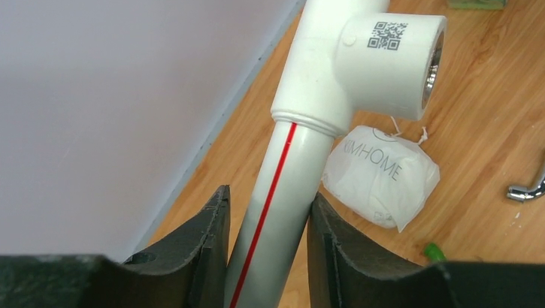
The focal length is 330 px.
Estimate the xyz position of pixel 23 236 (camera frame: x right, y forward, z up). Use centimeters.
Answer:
(-42.1, 54.4, -14.0)

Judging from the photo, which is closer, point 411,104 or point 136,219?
point 411,104

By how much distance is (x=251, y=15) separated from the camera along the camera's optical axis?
24.41 inches

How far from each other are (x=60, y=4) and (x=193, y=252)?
0.473 metres

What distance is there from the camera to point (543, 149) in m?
0.397

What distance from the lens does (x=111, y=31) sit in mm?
473

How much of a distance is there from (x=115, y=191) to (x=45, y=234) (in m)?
0.133

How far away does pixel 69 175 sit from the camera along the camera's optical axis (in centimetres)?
54.2

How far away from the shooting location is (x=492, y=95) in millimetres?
440

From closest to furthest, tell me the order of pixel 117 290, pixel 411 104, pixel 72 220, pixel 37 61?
pixel 117 290 < pixel 411 104 < pixel 37 61 < pixel 72 220

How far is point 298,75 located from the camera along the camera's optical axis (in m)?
0.122

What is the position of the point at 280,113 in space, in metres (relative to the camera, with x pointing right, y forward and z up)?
(0.003, 0.124, 0.015)

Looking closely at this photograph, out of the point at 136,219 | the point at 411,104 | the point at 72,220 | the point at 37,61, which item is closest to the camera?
the point at 411,104

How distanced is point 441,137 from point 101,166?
55.8 centimetres

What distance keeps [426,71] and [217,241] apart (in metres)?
0.085

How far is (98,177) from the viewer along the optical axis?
0.582m

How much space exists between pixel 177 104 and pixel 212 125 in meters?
0.103

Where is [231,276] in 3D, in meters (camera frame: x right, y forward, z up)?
(-0.015, 0.122, -0.047)

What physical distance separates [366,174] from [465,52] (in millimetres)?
260

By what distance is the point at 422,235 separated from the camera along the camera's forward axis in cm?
44.3

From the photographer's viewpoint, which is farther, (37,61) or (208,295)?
(37,61)

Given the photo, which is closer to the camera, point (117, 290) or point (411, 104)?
point (117, 290)

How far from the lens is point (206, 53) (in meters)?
0.599
